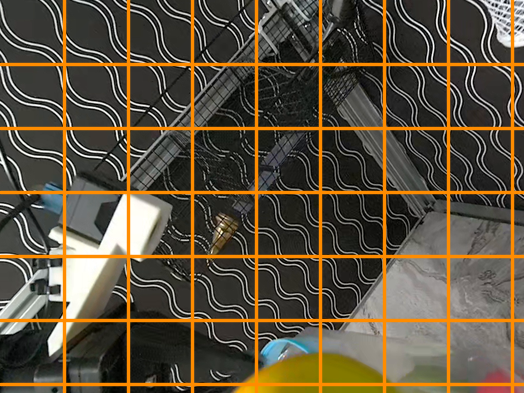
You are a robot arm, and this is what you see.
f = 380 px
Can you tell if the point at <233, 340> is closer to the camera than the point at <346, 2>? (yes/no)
no
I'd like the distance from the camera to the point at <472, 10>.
That's 40.1 cm.
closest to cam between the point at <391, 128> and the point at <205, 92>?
That would be the point at <205, 92>.
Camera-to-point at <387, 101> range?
I'd say 61.0 cm.
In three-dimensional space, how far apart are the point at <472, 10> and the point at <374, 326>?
About 41.6 cm, straight-line.
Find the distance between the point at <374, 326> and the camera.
Around 56.6 cm.
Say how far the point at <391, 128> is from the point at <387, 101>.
~6.2 cm
